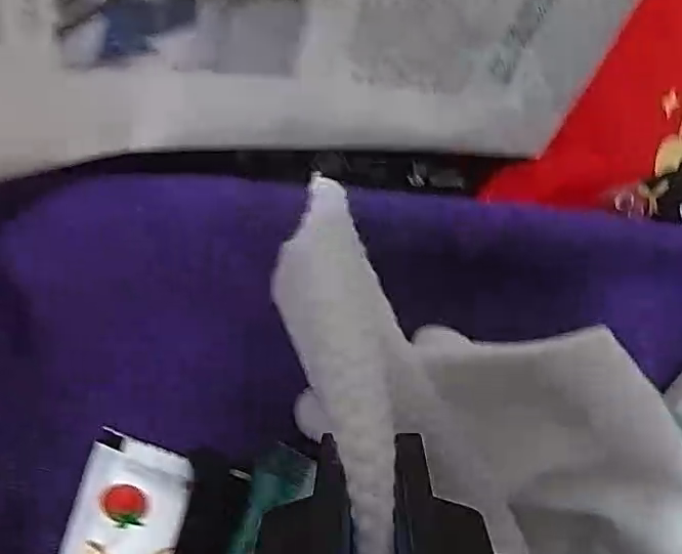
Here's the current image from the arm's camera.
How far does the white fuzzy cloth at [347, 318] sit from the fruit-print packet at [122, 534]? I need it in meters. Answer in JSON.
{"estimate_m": 0.075}
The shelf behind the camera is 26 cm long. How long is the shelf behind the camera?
26 cm
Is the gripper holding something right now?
Yes, a white cloth.
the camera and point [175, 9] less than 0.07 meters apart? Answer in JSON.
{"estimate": false}
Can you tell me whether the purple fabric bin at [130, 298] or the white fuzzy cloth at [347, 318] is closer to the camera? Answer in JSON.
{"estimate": "white fuzzy cloth"}
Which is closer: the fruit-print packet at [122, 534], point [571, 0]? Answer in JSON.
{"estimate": "fruit-print packet at [122, 534]"}
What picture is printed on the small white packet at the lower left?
A round red fruit with green leaves
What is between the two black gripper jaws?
A white cloth is between the gripper jaws.
